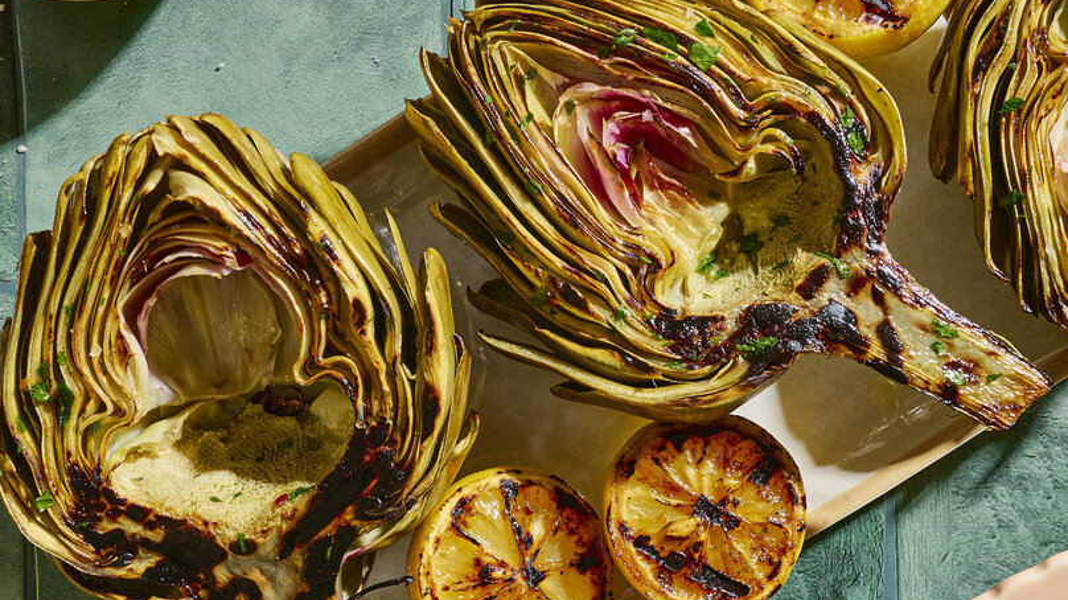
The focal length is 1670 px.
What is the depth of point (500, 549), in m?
0.388
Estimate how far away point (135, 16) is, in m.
0.438
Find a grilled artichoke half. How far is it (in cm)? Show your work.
Location: (682, 198)
Endpoints: (428, 53), (1025, 409)
Apparent size = √((1025 − 428)² + (409 − 53)²) = 695 px
Physical size ≈ 15.8 cm
Depth = focal length × physical size / apparent size = 1670 × 15.8 / 695 = 38.0 cm
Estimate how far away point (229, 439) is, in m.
0.391
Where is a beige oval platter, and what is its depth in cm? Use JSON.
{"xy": [810, 399], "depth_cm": 41.1}
